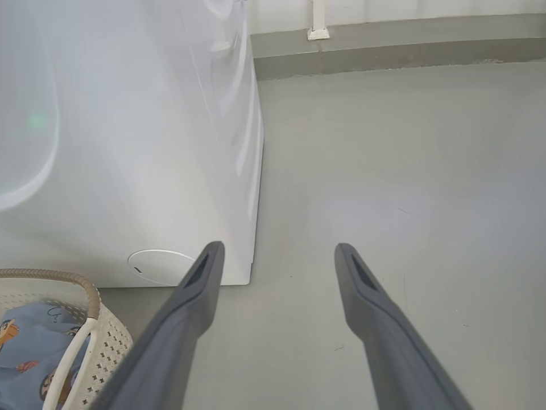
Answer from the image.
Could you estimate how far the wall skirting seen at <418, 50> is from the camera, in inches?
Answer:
Roughly 33.8 in.
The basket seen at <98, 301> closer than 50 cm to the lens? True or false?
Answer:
True.
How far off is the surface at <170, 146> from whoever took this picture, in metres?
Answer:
Roughly 0.225 m.
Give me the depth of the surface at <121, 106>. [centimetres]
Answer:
Roughly 20.0 cm.
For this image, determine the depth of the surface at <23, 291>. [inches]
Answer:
Roughly 14.4 in.
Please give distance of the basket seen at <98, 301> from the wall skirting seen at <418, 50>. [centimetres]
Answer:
Roughly 102.2 cm.
